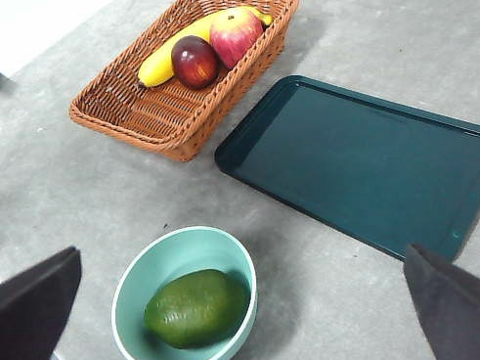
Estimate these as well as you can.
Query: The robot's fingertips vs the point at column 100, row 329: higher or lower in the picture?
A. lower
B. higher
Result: B
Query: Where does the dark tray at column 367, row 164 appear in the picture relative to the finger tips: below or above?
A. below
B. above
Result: B
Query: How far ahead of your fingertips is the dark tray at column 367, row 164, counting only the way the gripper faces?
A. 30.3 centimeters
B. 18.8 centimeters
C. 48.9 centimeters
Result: A
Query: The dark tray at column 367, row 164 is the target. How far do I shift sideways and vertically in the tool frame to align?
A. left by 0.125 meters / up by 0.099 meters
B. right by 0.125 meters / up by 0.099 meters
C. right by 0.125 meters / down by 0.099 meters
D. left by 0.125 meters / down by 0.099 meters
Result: C
